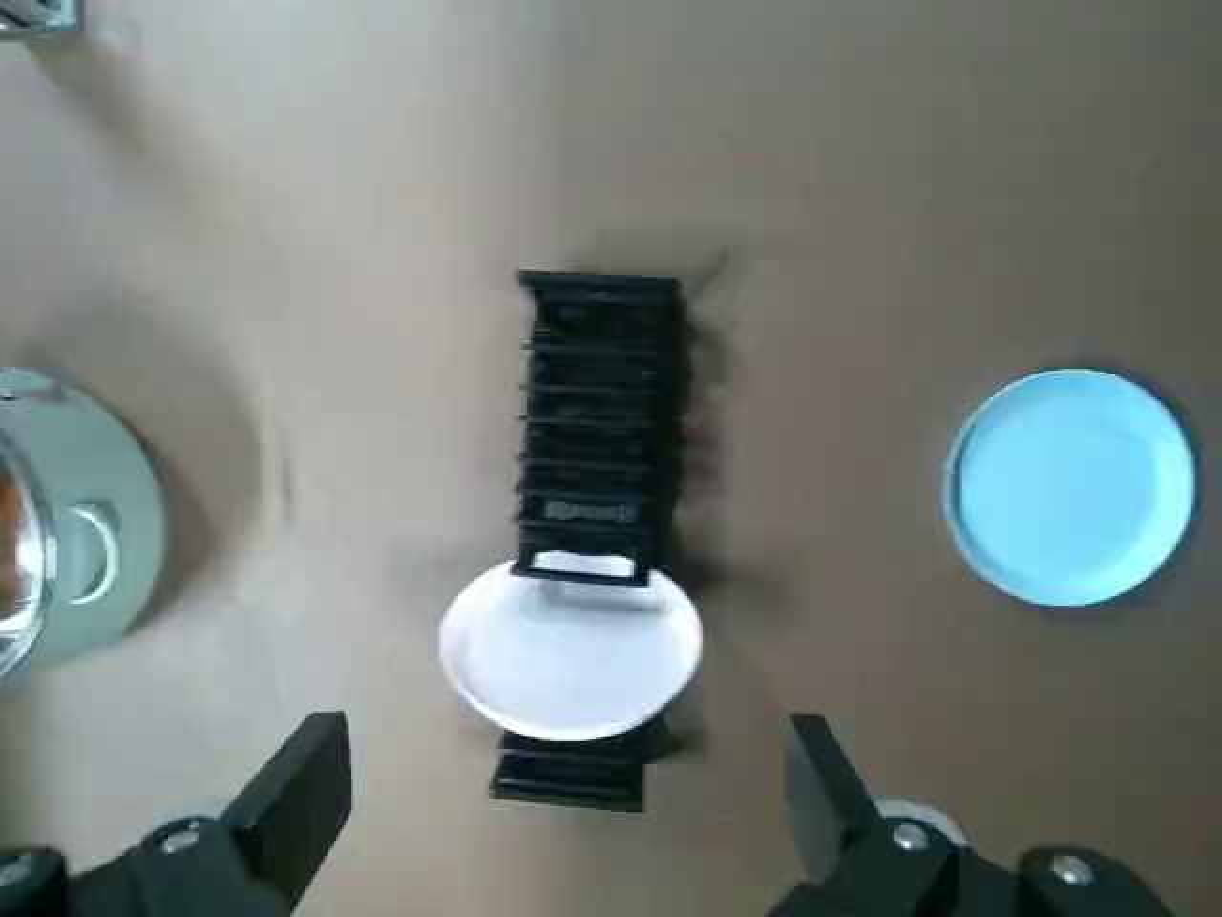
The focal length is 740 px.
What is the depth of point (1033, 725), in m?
0.60
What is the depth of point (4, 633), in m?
0.59
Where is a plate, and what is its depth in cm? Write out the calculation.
Position in the image: (1068, 488)
Edge pixels: (1070, 369), (1070, 608)
Apparent size = 608 - 369 = 239 px
Real size ≈ 18.8 cm
Distance from the camera = focal length × real size / apparent size = 740 × 18.8 / 239 = 58.2 cm
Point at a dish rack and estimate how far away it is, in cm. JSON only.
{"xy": [598, 384], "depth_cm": 57.6}
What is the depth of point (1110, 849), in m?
0.60
